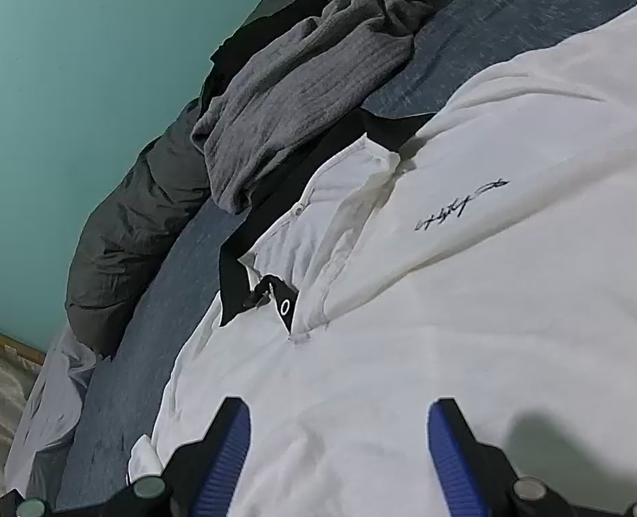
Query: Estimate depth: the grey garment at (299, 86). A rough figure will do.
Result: around 48 cm
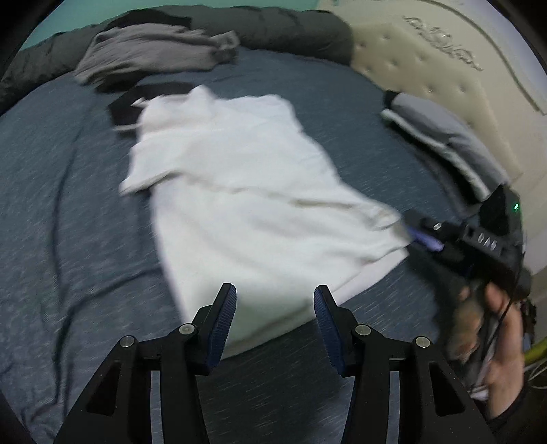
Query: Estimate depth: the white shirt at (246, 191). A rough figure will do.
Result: around 20 cm
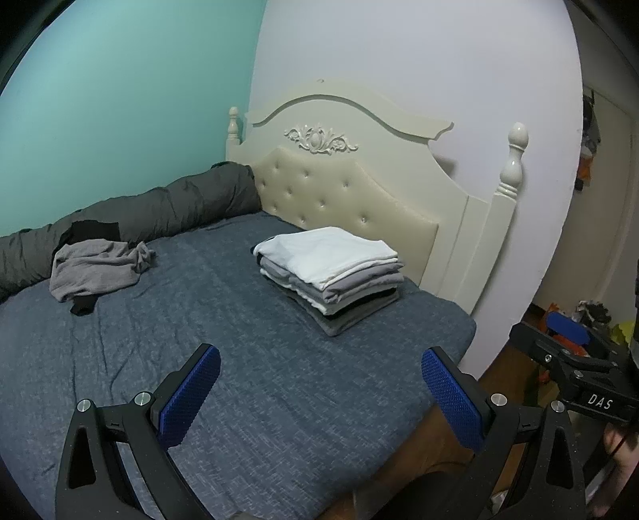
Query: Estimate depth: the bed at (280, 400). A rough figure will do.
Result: around 41 cm
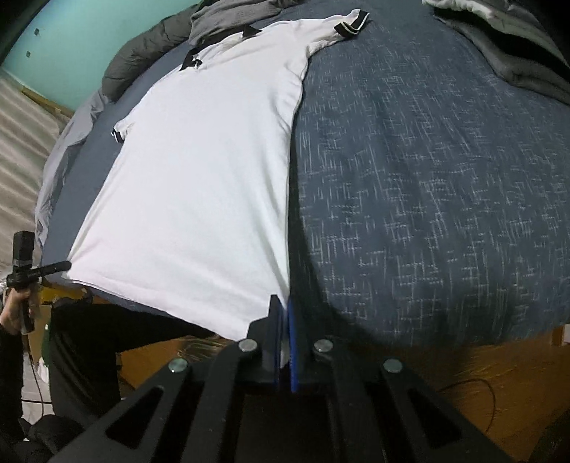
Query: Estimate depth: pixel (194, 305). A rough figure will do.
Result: around 17 cm
